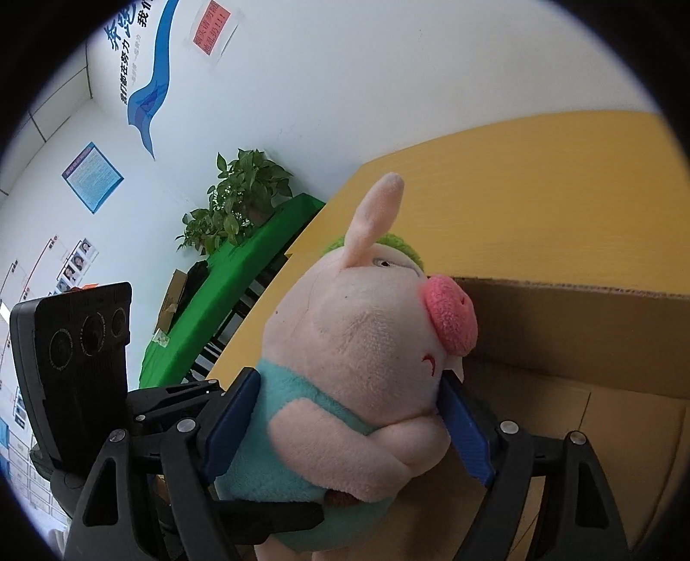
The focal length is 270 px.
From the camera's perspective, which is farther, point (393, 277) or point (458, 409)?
point (393, 277)

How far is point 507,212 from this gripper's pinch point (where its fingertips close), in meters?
0.23

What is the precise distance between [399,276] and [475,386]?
9.9cm

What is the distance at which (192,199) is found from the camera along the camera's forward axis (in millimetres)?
1801

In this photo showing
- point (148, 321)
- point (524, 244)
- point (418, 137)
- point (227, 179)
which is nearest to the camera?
point (524, 244)

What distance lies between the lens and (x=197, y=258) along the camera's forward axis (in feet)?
6.46

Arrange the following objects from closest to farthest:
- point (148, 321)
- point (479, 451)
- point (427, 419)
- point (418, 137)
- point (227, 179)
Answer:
point (479, 451) → point (427, 419) → point (418, 137) → point (227, 179) → point (148, 321)

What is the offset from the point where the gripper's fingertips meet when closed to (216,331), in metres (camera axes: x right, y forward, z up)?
(-0.522, 0.837, -0.096)

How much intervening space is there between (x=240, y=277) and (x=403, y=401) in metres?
0.95

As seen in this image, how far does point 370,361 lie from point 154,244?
232.0 centimetres

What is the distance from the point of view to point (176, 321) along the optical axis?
44.78 inches

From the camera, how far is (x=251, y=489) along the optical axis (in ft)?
0.23

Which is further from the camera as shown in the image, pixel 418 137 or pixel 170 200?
pixel 170 200

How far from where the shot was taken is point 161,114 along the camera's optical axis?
96.7 centimetres

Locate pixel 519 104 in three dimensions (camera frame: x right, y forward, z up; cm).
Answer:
(37.0, 36.4, 41.6)

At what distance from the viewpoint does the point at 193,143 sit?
110.9 cm

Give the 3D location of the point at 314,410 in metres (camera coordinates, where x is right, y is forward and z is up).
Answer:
(-0.011, 0.083, -0.037)

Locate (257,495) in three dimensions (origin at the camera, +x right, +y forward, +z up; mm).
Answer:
(-31, 69, -67)

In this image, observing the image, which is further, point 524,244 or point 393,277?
point 524,244

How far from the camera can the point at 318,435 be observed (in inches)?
3.00

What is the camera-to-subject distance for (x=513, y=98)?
0.36 metres

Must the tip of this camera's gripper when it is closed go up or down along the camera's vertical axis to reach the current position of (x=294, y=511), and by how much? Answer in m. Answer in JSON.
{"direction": "down", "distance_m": 0.034}

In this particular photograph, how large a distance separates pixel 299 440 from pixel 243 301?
1.05 meters

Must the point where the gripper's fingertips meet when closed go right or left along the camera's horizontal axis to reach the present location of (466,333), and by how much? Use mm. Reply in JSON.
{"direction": "right", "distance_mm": 45}

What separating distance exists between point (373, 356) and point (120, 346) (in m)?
0.19

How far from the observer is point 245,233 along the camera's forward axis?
109.6 cm

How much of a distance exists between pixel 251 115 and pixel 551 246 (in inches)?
41.22
